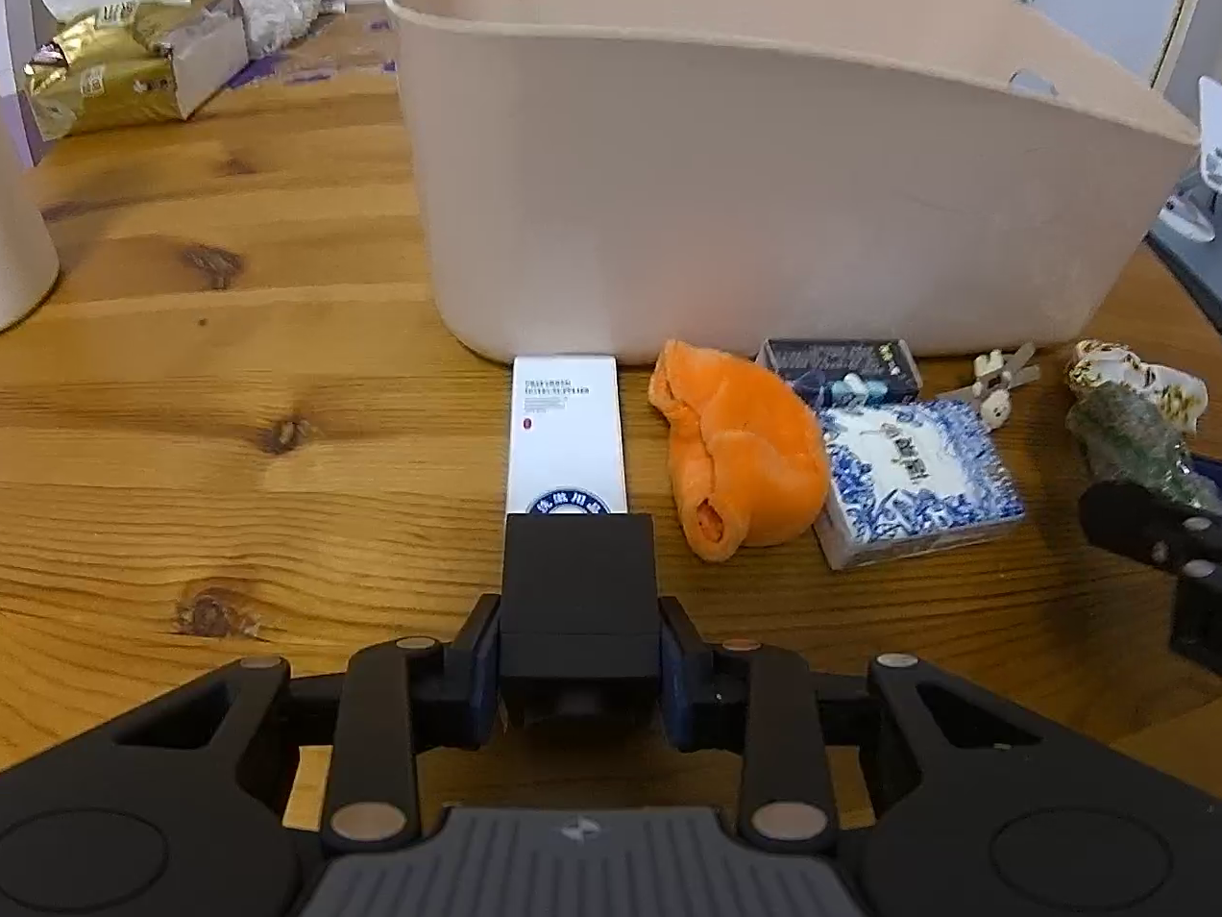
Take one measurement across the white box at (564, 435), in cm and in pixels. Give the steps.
Actual size ≈ 3.2 cm
Endpoints: (509, 435), (622, 435)
Size in pixels = 622 − 509 = 113 px
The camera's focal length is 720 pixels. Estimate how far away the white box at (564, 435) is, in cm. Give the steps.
Distance = focal length × actual size / size in pixels = 720 × 3.2 / 113 = 20.4 cm
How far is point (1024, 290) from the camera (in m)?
0.219
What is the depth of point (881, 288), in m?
0.210
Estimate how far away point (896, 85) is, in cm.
14.8
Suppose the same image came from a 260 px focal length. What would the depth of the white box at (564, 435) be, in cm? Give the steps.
Distance = focal length × actual size / size in pixels = 260 × 3.2 / 113 = 7.4 cm
